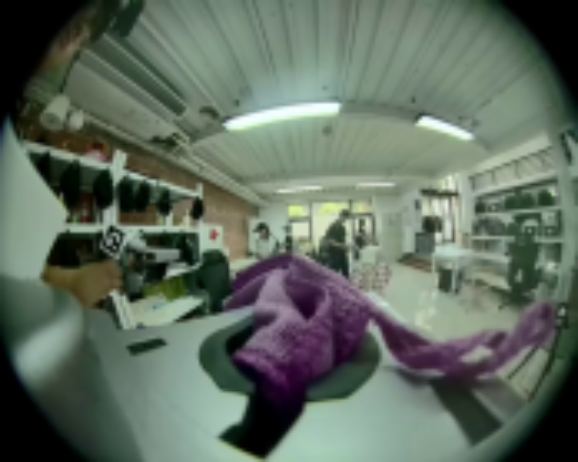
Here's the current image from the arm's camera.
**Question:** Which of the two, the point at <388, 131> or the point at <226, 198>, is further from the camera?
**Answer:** The point at <226, 198>.

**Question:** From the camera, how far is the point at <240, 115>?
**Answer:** Close to 1.14 meters.

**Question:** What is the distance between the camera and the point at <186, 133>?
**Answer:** 1.59 meters.

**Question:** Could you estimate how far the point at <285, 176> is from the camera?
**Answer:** Approximately 3.57 meters.

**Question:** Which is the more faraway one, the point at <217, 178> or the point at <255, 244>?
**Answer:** That's the point at <255, 244>.

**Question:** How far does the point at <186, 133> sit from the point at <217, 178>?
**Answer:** 1.06 meters or so.

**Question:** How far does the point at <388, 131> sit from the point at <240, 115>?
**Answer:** Roughly 2.42 meters.

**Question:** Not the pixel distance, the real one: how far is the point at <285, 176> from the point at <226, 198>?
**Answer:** Straight line: 1.72 meters.

